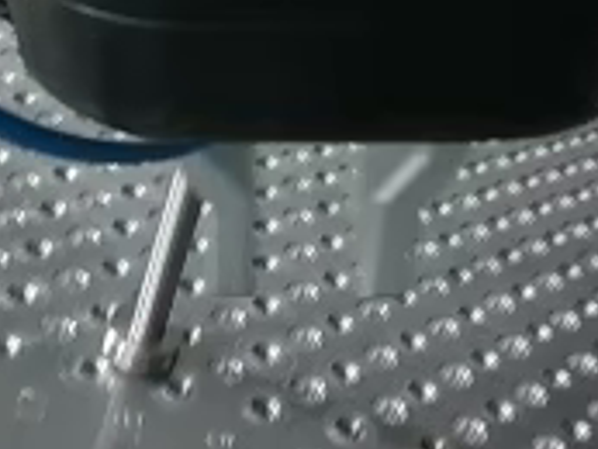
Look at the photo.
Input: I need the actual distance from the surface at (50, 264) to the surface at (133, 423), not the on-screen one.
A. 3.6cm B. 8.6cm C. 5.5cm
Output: C.
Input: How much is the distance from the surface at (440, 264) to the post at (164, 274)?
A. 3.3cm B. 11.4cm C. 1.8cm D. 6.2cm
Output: B.
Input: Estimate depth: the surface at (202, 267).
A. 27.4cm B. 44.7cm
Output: A.
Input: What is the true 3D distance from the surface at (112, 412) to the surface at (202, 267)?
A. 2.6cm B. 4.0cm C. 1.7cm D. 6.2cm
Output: D.
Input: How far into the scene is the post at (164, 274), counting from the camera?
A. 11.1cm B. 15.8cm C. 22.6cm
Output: C.
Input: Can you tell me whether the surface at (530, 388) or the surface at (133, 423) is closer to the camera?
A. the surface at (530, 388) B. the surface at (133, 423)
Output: B.
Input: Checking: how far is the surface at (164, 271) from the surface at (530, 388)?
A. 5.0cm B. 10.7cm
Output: B.
